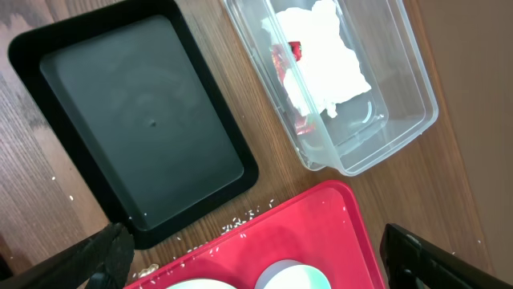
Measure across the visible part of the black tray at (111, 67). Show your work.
Actual span ≈ 20.3 cm
Edge pixels: (67, 151), (208, 68)
Apparent span = √((208 − 67)² + (151 − 68)²) = 164 px
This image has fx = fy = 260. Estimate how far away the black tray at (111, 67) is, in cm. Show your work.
Distance from the camera = focal length × actual span ÷ apparent span = 260 × 20.3 ÷ 164 = 32.2 cm
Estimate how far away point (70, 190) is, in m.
0.316
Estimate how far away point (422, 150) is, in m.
0.502
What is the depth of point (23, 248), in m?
0.302
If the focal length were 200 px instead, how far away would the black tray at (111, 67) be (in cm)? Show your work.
Distance from the camera = focal length × actual span ÷ apparent span = 200 × 20.3 ÷ 164 = 24.8 cm
